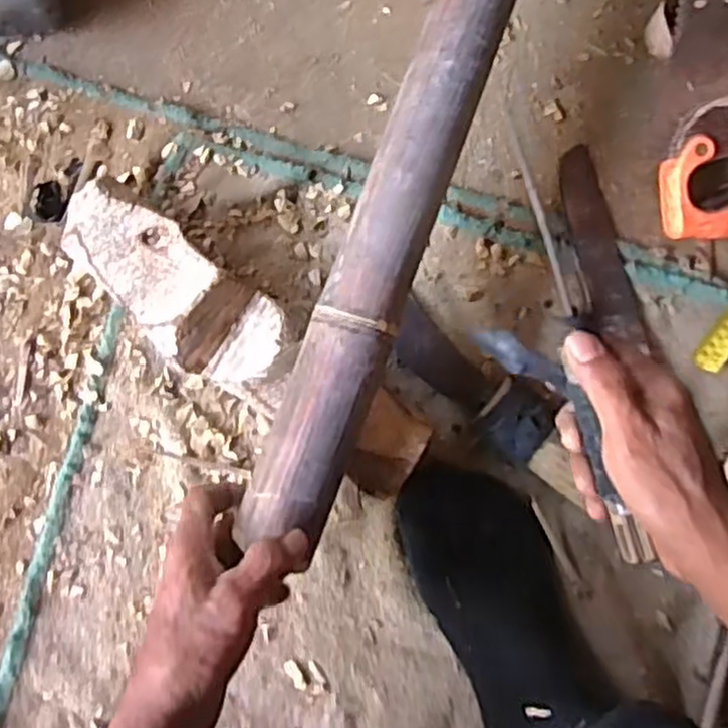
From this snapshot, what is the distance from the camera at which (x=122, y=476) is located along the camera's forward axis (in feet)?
1.950

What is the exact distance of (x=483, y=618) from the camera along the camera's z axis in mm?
575

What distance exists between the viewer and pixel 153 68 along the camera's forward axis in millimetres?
615

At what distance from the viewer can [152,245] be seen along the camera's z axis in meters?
0.554

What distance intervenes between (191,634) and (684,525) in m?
0.271

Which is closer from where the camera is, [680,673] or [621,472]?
[621,472]

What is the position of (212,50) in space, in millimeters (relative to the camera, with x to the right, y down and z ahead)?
(-142, -295, 626)

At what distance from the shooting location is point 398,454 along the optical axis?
56.3cm

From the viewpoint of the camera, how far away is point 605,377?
461 mm

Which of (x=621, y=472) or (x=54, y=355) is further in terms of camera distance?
(x=54, y=355)

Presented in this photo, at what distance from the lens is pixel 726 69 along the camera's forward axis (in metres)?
0.632

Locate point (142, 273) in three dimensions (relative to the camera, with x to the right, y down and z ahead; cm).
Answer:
(-17.8, -7.2, 55.6)

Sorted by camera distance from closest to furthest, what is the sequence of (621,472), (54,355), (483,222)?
(621,472), (54,355), (483,222)

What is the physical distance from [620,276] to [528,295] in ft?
0.266

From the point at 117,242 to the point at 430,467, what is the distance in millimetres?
306

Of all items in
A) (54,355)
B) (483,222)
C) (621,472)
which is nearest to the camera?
(621,472)

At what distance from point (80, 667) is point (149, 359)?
224 mm

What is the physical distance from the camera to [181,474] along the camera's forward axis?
23.50 inches

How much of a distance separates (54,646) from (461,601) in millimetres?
298

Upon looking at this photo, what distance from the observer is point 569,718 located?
1.696ft

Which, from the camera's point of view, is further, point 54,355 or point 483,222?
point 483,222

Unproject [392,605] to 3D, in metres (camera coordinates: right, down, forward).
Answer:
(0.012, 0.170, 0.624)

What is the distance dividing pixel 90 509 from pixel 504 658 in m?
0.310
